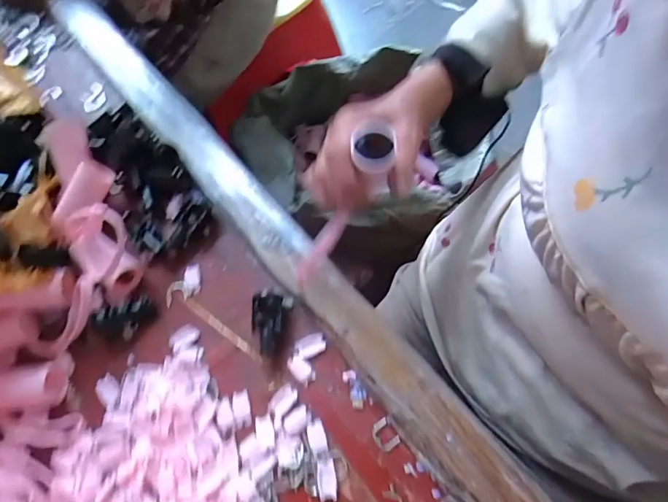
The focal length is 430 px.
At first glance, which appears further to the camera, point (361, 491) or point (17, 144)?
point (17, 144)

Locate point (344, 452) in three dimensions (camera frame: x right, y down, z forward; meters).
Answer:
(0.008, 0.156, 0.332)

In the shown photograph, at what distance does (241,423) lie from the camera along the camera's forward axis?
1.136 ft

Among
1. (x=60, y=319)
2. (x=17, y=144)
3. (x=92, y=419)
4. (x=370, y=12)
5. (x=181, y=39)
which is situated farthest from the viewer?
(x=370, y=12)

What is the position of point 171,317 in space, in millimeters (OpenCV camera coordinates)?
(-147, 60, 386)

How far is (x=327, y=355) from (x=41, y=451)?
240 millimetres

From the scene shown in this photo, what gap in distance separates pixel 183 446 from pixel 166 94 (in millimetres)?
348

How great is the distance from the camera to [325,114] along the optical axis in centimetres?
80.9

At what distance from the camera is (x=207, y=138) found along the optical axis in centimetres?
43.1

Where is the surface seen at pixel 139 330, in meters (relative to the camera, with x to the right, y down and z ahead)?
(-0.175, 0.071, 0.385)

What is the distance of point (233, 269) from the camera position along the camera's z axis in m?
0.401

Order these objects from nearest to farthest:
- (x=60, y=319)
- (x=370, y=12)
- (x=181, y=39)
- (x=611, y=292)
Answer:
(x=611, y=292), (x=60, y=319), (x=181, y=39), (x=370, y=12)

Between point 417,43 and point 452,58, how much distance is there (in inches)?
46.31

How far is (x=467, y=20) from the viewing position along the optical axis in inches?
14.44

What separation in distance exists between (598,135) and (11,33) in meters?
0.639

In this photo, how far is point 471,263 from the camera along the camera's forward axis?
379mm

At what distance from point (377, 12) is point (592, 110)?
1334mm

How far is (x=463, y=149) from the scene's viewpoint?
386 millimetres

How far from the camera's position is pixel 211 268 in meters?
0.402

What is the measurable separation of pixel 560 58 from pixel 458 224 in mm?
191

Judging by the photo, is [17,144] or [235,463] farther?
[17,144]

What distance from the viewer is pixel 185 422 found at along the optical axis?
344 mm

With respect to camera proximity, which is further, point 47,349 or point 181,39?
point 181,39
